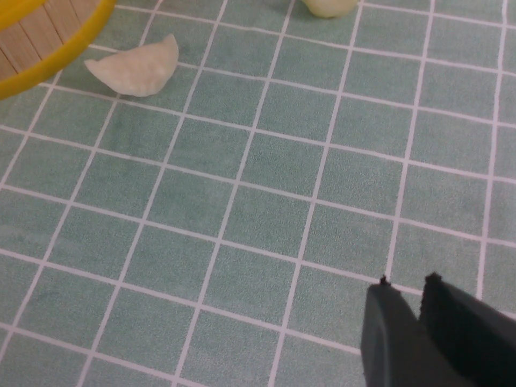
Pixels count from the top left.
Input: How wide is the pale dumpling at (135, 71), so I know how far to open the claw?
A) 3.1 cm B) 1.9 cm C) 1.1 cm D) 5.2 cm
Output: A
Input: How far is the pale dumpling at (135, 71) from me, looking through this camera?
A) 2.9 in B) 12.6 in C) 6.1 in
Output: B
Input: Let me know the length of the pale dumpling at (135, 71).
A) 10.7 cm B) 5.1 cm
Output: B
